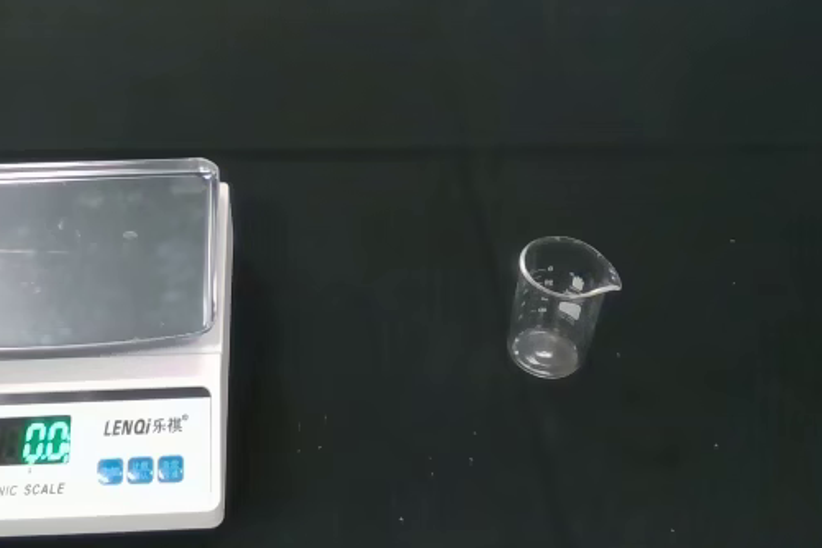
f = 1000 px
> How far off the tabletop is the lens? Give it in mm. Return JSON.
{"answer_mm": 501}
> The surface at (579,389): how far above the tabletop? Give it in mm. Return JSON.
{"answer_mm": 0}
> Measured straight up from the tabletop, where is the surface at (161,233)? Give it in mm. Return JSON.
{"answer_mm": 72}
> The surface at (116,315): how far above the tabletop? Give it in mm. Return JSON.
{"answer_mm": 69}
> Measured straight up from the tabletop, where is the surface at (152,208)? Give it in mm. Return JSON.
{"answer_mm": 73}
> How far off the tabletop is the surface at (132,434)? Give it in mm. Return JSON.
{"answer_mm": 41}
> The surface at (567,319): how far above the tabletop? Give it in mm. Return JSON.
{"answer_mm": 57}
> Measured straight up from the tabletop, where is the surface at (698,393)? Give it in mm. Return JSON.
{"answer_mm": 0}
